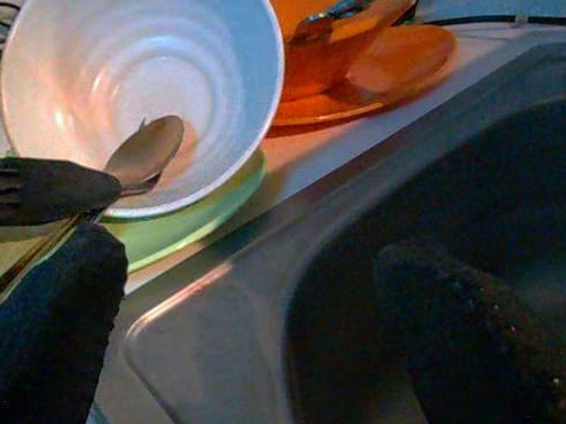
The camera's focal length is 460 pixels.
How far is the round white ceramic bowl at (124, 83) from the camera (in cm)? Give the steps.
True size ≈ 16.0 cm
Endpoints: (0, 83), (281, 83)
Apparent size = 281 - 0 = 281 px
Distance from the camera = focal length * true size / apparent size = 460 * 16.0 / 281 = 26.2 cm
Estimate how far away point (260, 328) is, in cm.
17.7
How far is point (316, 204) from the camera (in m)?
0.240
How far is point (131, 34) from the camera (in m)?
0.287
